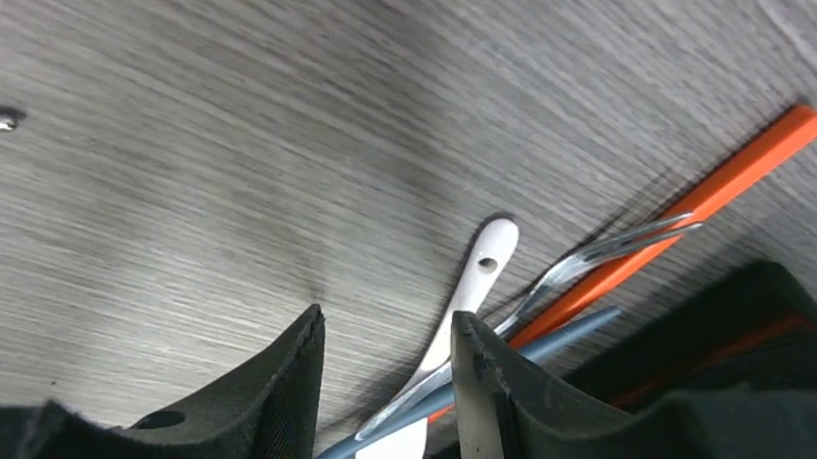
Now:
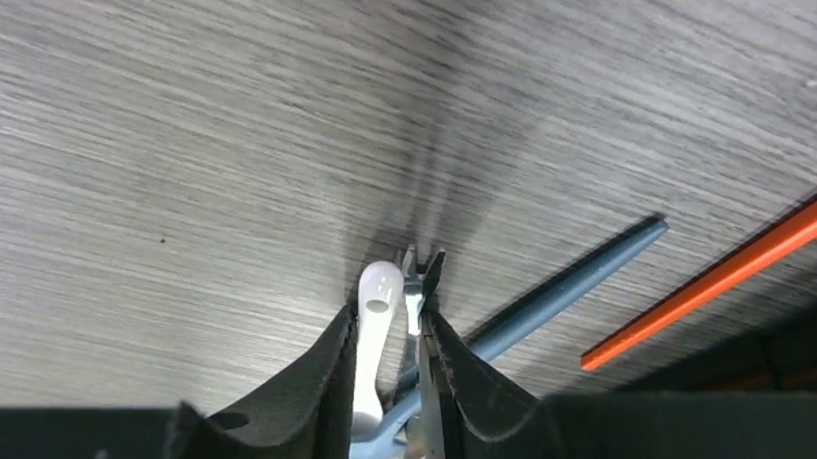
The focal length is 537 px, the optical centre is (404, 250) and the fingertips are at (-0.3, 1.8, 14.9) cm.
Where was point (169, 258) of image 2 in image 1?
[54, 394]
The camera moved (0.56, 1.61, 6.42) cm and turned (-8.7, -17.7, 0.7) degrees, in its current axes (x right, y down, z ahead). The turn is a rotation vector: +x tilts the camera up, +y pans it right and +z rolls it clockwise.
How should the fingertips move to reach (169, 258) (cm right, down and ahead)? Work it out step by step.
Same point in image 1: (54, 394)
Lens distortion: small
Corrected for the turn = (54, 394) rotated by (8.7, 17.7, -0.7) degrees = (263, 299)
Shift in x = 263 - 169 = 94 px
Pixels from centre = 263 - 404 = -141 px
Depth = (focal length * move right - pixels from centre * move ahead) / shift = (537 * 0.56 - (-141) * 6.42) / 94 = (300.72 - (-905.22)) / 94 = 1205.94 / 94 = 12.8 cm
Right of the camera = (x - centre x) * depth / focal length = (169 - 404) * 12.8 / 537 = -5.6 cm
Down from the camera = (y - centre y) * depth / focal length = (258 - 250) * 12.8 / 537 = 0.2 cm
From the fingertips = (right, down, depth) - fingertips = (-5.6, 0.2, 12.8) - (-0.3, 1.8, 14.9) = (-5.3, -1.6, -2.1) cm
Between the fingers? no
